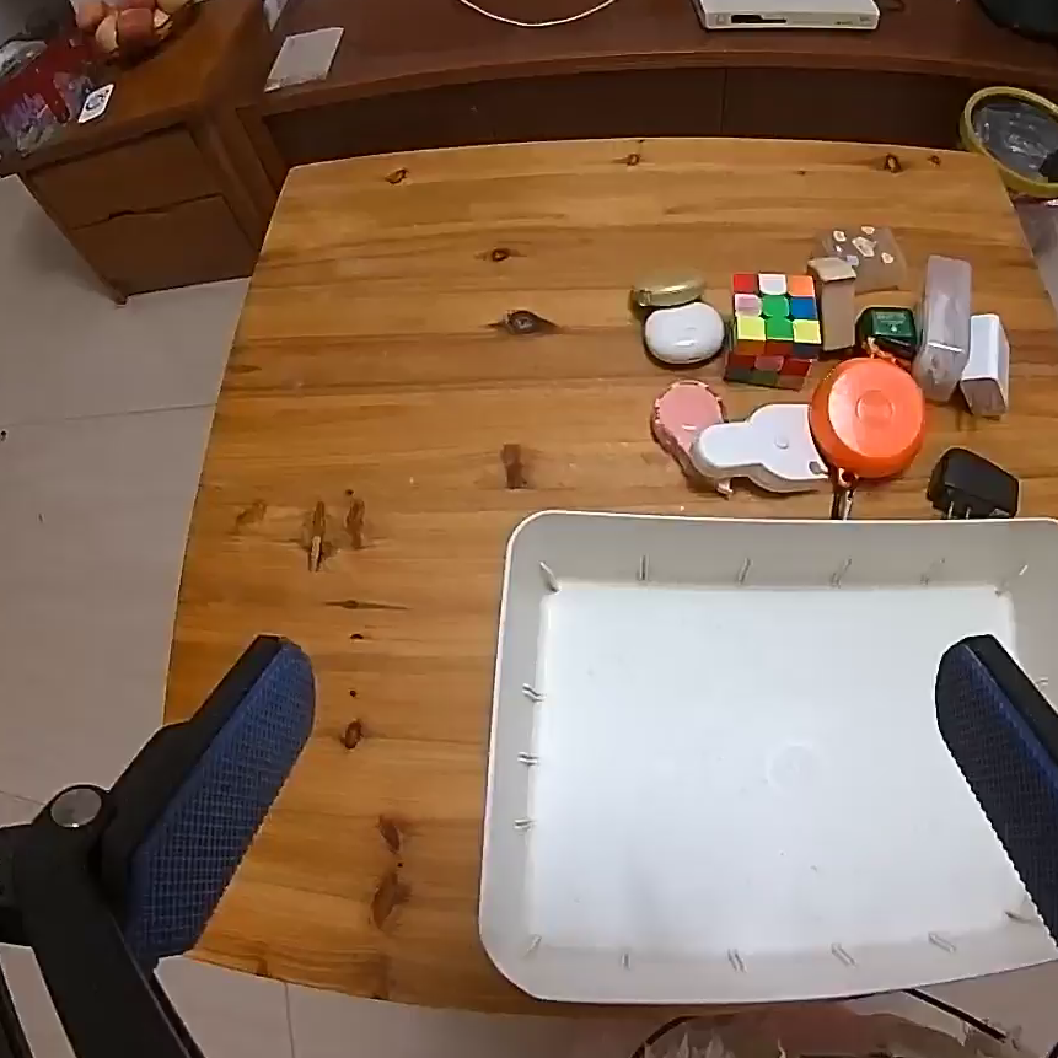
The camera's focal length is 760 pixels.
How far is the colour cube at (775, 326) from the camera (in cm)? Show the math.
Physical size ≈ 7.4 cm
Opposite edges: (771, 386), (780, 272)
Size in the image = √((780 − 771)² + (386 − 272)²) = 114 px
Distance = focal length × physical size / size in the image = 760 × 7.4 / 114 = 49.3 cm
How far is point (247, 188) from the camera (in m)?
1.186
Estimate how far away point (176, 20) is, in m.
1.051
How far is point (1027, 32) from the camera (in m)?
1.155
